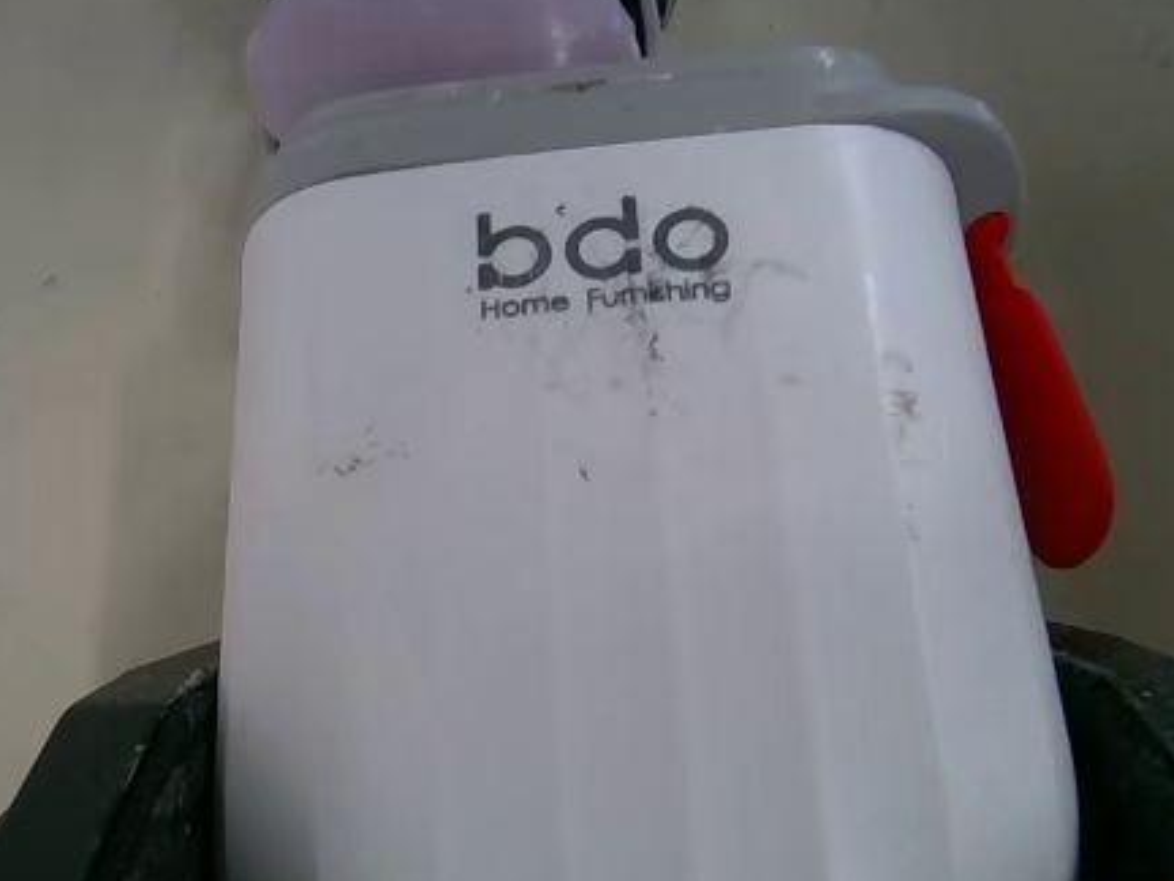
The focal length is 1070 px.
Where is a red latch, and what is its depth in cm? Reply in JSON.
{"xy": [1047, 430], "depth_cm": 9.0}
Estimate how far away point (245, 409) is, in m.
0.089
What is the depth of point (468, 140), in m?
0.088
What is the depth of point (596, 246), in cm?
8.2
